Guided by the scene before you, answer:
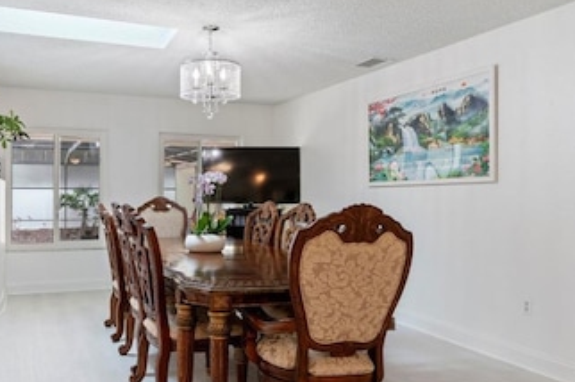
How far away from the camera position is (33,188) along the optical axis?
19.6 ft

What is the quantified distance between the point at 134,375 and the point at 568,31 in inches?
141

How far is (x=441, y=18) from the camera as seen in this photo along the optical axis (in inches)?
156

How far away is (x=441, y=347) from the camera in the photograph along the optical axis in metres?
4.40

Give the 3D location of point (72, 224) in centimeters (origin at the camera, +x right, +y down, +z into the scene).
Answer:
(-269, 41, 618)

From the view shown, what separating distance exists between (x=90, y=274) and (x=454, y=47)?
15.4ft

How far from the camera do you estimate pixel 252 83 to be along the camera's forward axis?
5.90 metres

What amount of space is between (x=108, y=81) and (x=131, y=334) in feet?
10.0

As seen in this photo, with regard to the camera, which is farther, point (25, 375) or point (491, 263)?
point (491, 263)

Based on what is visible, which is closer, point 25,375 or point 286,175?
point 25,375

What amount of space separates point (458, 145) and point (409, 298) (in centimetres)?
153

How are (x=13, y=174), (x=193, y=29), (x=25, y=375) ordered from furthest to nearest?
(x=13, y=174) > (x=193, y=29) > (x=25, y=375)

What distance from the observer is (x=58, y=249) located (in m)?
6.03

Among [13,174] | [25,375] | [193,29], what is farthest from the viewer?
[13,174]

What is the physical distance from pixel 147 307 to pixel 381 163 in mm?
3161

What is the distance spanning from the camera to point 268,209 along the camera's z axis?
4583 millimetres

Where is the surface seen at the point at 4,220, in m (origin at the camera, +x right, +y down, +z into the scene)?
(-3.03, 0.32, 5.22)

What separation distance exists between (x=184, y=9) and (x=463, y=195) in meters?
2.66

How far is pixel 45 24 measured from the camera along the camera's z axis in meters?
4.03

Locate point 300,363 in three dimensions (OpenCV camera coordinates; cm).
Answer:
(4, 73, 223)

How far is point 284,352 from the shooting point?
2.32 m

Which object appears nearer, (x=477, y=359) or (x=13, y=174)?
(x=477, y=359)

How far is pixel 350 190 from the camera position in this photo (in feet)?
19.2
